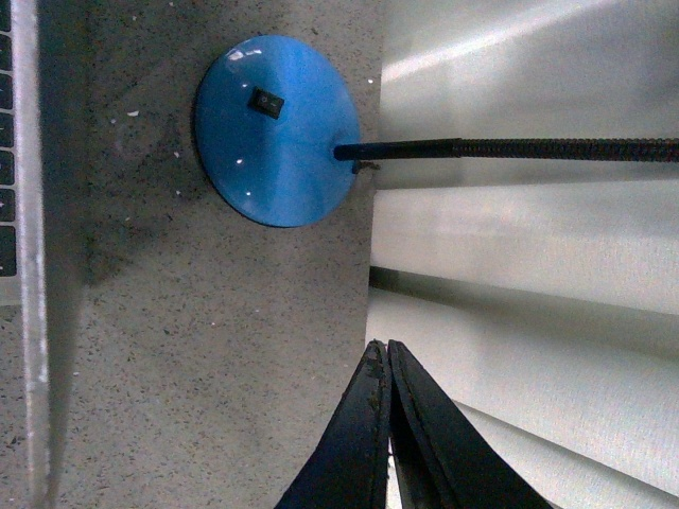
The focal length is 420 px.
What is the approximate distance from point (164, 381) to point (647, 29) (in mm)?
357

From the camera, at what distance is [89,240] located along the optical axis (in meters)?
0.249

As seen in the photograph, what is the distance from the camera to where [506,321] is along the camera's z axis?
31.1 cm

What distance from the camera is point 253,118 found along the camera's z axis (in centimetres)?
28.6

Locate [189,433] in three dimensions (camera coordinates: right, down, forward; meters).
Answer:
(-0.108, 0.124, 0.300)

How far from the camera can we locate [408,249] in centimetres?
36.4

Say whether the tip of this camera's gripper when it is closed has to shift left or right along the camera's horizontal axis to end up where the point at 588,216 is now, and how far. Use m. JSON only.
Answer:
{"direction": "right", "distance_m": 0.137}

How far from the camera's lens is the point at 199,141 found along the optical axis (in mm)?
278

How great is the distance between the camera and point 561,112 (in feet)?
0.921

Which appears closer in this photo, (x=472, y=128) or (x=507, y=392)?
(x=507, y=392)

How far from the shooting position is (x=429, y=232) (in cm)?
34.2

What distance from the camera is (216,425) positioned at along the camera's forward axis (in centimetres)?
31.4

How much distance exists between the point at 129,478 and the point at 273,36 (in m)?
0.320

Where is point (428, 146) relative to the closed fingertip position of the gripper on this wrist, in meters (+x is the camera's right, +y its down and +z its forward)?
(0.045, -0.091, 0.154)

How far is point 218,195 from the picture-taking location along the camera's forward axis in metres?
0.297

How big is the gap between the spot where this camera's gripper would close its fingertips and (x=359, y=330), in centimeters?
30.1

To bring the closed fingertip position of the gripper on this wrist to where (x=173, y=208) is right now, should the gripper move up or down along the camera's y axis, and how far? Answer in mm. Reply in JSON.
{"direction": "up", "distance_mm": 57}

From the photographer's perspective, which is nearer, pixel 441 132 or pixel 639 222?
pixel 639 222

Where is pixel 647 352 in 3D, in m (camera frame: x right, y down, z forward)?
(0.179, 0.054, 0.243)

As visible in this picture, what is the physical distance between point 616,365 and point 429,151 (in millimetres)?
168

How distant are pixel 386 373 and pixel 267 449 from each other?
0.984 feet

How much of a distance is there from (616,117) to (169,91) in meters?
0.282

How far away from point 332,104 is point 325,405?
25.8 centimetres

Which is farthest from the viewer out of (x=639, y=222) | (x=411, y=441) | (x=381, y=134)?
(x=381, y=134)

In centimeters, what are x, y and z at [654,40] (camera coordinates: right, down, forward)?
(17.0, -11.9, 22.7)

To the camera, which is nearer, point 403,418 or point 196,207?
point 403,418

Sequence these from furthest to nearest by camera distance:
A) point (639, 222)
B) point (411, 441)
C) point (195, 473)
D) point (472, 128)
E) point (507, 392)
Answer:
point (472, 128)
point (195, 473)
point (507, 392)
point (639, 222)
point (411, 441)
